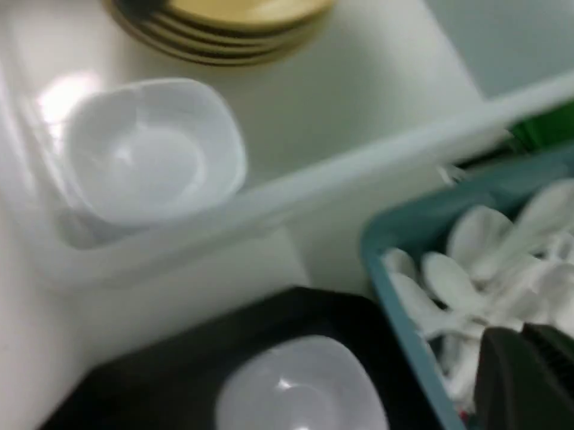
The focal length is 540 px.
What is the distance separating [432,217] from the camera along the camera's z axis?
478mm

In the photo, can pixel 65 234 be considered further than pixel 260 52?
No

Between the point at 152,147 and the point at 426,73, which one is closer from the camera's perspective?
the point at 152,147

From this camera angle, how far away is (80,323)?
1.464 ft

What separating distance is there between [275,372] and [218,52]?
10.88 inches

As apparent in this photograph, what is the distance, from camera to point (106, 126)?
435 millimetres

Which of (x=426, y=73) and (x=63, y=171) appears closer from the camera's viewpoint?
(x=63, y=171)

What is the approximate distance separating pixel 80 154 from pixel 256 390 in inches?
8.99

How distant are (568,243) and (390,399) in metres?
0.217

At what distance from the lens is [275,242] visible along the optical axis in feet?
1.626

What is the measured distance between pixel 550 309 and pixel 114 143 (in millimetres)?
394

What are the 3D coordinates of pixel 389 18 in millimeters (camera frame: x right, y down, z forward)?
(116, -223, 613)

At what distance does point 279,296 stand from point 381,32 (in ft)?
1.066

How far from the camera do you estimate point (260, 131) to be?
21.11 inches

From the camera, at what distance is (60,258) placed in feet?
1.071

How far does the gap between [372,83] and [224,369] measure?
0.330 metres

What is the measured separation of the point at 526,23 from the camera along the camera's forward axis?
51.4cm

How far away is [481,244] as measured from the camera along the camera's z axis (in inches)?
19.04

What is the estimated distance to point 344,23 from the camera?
60.1cm

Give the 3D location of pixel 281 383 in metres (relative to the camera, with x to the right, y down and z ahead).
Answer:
(-0.005, 0.138, 0.442)

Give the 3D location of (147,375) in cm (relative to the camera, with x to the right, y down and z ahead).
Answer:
(-10.9, 12.6, 43.4)
